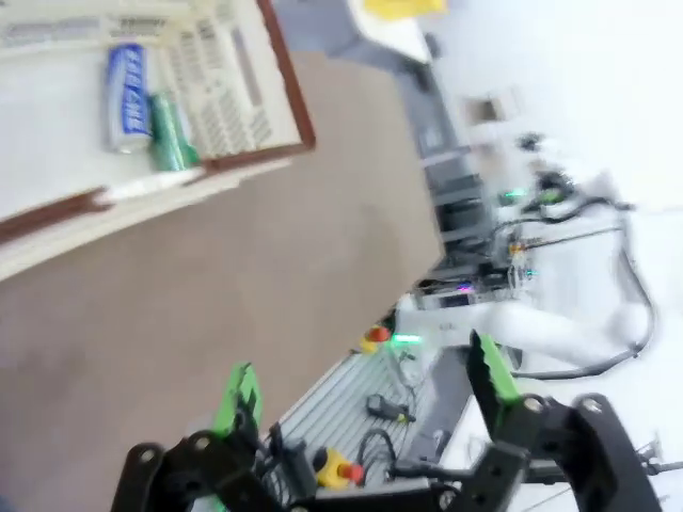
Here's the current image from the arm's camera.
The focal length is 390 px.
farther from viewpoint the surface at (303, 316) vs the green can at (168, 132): surface at (303, 316)
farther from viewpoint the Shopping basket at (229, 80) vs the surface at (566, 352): surface at (566, 352)
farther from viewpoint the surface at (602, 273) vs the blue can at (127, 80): surface at (602, 273)
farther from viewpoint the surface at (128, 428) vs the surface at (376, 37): surface at (376, 37)
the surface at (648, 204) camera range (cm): 318.5
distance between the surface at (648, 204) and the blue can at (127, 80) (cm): 453.3
